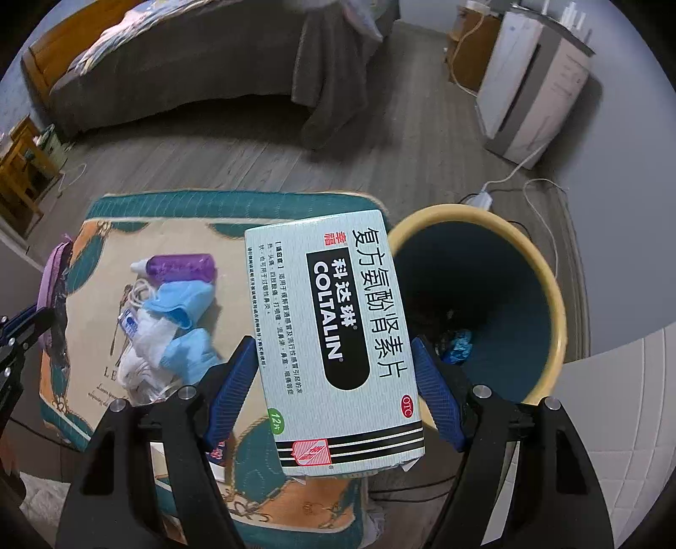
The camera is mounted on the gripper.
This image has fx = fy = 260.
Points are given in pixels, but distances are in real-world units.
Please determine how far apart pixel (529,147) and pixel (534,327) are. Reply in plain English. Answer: Best guess: 30.8 inches.
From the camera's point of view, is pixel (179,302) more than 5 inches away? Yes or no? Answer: yes
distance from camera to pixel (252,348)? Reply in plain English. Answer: Pixel (252,348) sits about 4.2 inches away.
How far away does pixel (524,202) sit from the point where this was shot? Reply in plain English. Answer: Approximately 25.7 inches.
